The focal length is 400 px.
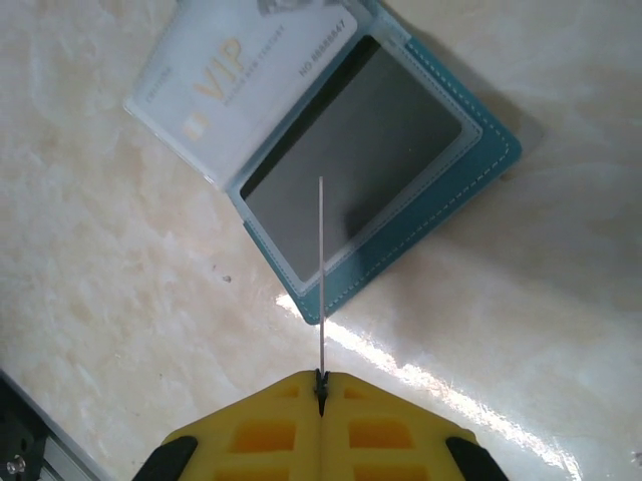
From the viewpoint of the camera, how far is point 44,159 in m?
0.26

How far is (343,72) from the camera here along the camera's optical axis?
15.1cm

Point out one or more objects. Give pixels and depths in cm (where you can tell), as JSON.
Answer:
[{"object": "sleeved card", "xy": [242, 81], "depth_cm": 16.0}, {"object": "held card", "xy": [321, 272]}]

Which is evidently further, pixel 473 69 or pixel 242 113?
pixel 242 113

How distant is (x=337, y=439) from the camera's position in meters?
0.06

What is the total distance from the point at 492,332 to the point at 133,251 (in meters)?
0.20

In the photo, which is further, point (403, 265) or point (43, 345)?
point (43, 345)

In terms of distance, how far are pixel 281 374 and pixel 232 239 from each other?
0.07 meters

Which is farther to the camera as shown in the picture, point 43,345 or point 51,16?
point 43,345

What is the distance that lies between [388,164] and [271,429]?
104 mm

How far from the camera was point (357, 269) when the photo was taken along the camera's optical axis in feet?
0.51

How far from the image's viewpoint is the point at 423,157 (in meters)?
0.14

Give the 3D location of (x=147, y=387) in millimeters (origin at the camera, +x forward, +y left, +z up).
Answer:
(237, 105, -86)

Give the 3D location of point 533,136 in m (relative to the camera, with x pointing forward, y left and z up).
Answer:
(0.133, -0.072, 0.037)

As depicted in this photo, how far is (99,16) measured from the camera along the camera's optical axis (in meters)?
0.22

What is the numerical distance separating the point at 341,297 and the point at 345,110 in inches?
2.90

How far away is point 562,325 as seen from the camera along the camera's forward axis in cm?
13.5

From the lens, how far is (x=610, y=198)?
0.12 meters
